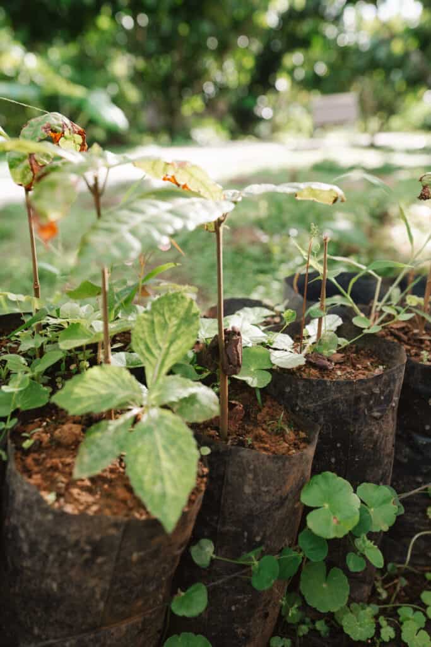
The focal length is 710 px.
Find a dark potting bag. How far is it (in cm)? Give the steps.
Pixel: (351, 428)
Opposite edges: (342, 328), (357, 598)
Size in pixels = sqrt((357 - 342)^2 + (598 - 328)^2) = 270 px
Physical size ≈ 21.4 cm
Distance = focal length * physical size / size in pixels = 710 * 21.4 / 270 = 56.3 cm
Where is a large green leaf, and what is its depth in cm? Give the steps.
Pixel: (144, 226)
Opposite edges: (79, 249), (230, 202)
Size in pixels = sqrt((230 - 79)^2 + (249 - 202)^2) = 158 px
Physical size ≈ 8.9 cm
Distance = focal length * physical size / size in pixels = 710 * 8.9 / 158 = 40.0 cm
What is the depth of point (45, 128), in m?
0.492
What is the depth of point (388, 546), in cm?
66.6
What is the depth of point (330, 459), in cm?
57.5
